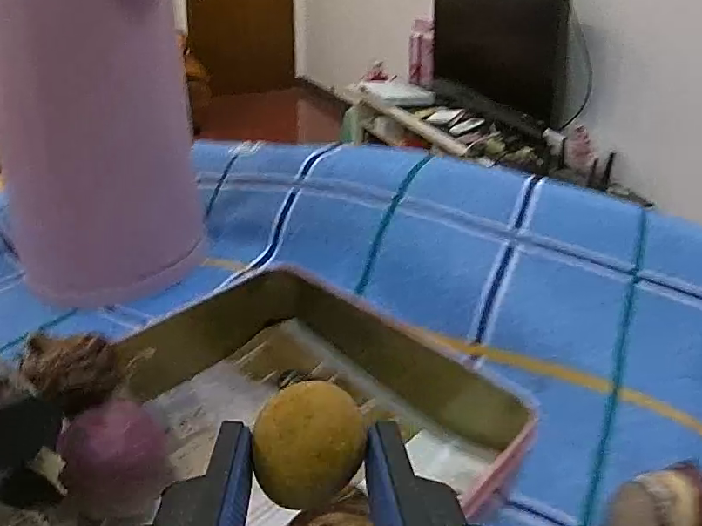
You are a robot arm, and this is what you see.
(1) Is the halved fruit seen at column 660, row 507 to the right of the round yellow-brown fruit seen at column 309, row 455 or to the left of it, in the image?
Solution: right
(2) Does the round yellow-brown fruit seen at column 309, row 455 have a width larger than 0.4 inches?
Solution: yep
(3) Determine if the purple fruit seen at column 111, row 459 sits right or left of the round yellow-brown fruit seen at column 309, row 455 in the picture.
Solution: left
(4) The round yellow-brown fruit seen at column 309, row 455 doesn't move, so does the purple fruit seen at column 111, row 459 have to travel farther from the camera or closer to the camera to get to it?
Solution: closer
